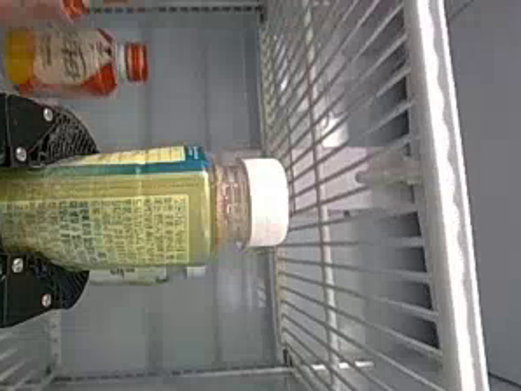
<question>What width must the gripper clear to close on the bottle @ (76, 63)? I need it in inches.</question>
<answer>2.3 inches</answer>
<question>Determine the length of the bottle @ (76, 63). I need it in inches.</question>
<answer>5.0 inches</answer>
